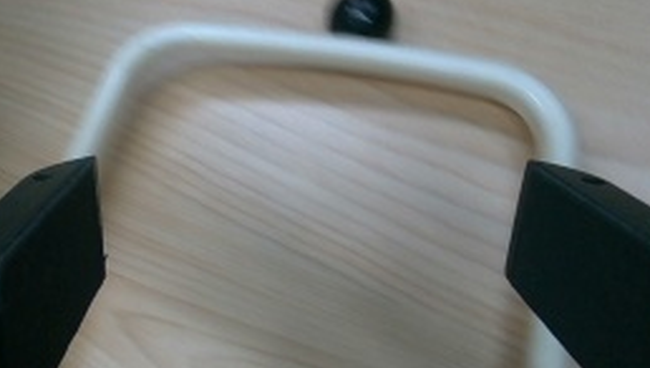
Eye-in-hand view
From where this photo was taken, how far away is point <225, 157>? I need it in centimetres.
roughly 20.0 cm

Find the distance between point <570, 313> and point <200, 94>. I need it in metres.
roughly 0.158 m

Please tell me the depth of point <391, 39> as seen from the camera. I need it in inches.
roughly 8.3 in

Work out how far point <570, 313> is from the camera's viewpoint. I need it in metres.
roughly 0.091 m

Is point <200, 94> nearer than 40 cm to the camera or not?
yes

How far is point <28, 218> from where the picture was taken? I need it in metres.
roughly 0.072 m

